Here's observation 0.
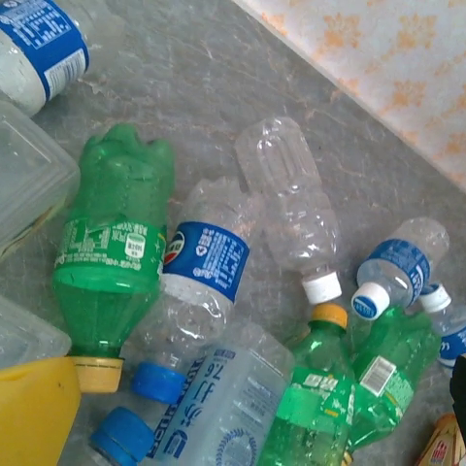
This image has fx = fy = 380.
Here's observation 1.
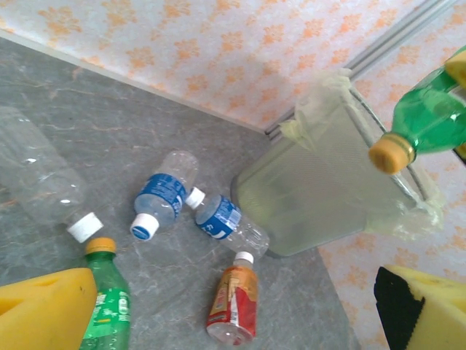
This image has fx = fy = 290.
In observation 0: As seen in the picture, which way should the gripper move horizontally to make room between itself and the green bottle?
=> Right.
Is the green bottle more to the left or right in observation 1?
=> Right.
